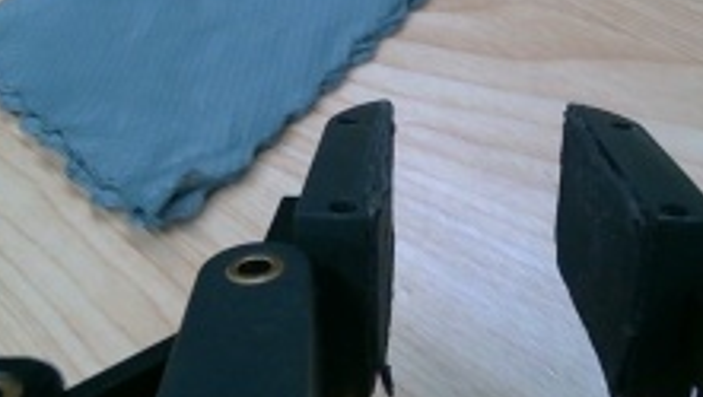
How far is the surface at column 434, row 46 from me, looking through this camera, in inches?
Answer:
7.6 inches
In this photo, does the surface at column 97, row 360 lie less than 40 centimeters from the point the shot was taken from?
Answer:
Yes
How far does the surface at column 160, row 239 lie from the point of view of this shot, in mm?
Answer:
173 millimeters
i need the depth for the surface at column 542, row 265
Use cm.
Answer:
14.8 centimeters
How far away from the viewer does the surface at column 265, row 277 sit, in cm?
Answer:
7.1 centimeters
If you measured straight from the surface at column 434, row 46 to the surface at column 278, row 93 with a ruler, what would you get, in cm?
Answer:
4.6 centimeters
